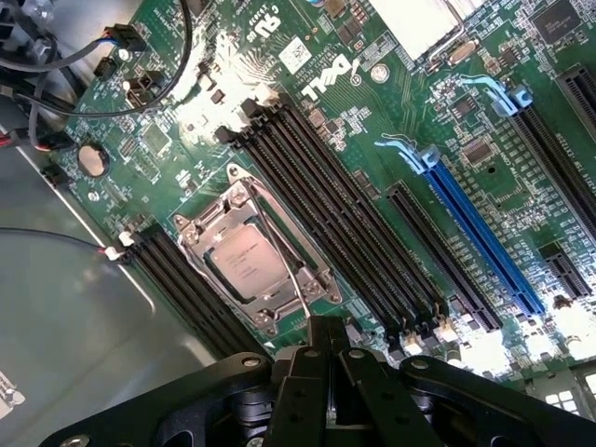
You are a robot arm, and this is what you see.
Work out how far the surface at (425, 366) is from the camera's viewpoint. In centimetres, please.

10.3

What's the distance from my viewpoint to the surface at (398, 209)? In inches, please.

7.0

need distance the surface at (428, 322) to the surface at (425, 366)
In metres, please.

0.099

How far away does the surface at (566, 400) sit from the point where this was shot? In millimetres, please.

180

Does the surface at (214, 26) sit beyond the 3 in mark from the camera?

Yes

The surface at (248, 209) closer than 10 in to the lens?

Yes

